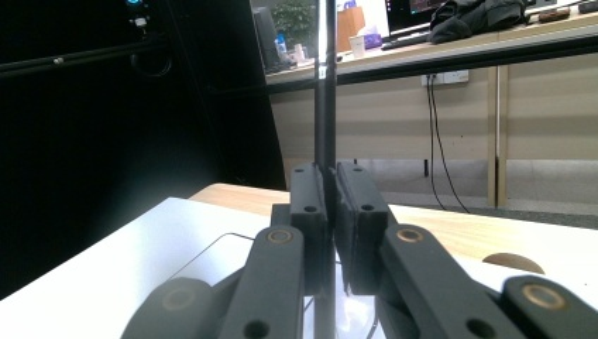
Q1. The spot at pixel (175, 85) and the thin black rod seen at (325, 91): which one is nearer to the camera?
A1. The thin black rod seen at (325, 91) is nearer.

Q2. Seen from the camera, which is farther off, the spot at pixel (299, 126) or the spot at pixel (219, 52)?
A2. The spot at pixel (299, 126) is deeper.

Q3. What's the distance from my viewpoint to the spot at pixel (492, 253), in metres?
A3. 0.31m.

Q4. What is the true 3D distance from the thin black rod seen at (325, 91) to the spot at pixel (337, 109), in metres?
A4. I'd say 1.45m.

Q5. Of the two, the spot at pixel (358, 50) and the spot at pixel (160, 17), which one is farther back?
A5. The spot at pixel (358, 50) is farther.

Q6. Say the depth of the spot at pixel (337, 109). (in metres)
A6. Maybe 1.51m.

